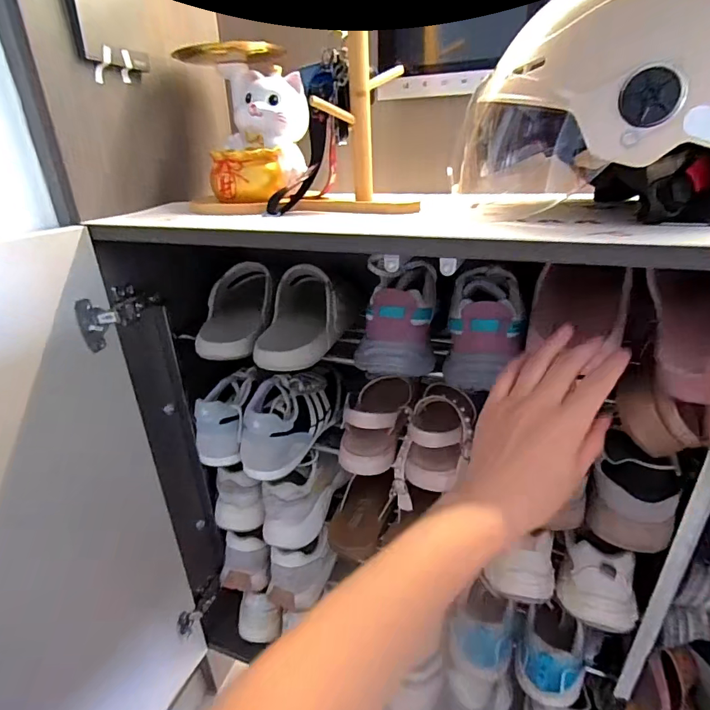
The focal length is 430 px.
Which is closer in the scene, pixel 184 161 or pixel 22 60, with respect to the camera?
pixel 22 60

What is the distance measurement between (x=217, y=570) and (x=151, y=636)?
0.461 feet

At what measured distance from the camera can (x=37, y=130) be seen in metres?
0.437

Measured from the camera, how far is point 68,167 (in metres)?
0.441

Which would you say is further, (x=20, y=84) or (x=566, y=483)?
(x=20, y=84)

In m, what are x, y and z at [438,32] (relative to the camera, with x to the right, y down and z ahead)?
(0.123, -0.478, 0.639)

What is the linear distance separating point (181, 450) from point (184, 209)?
35.8cm

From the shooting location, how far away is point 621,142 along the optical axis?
12.13 inches

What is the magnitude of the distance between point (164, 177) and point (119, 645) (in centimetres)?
67.7

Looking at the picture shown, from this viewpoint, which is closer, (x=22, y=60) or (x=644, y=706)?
(x=22, y=60)

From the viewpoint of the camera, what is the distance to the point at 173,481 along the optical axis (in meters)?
0.641

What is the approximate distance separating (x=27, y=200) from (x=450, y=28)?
610mm

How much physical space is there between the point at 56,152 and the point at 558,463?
21.20 inches

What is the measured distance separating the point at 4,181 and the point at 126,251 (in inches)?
4.87

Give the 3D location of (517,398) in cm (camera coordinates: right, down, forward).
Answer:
(12.2, 3.3, 32.4)

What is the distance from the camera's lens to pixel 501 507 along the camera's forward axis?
0.963 ft

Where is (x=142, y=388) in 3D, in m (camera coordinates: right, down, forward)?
(-0.280, 0.045, 0.568)

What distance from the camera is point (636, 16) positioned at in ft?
0.965

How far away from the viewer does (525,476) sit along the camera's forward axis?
0.975 feet

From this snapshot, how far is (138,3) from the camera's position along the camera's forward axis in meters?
0.492

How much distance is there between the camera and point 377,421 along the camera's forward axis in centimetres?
58.6

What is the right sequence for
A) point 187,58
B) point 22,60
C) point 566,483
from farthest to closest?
point 187,58
point 22,60
point 566,483

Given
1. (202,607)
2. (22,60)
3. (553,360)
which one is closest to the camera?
(553,360)
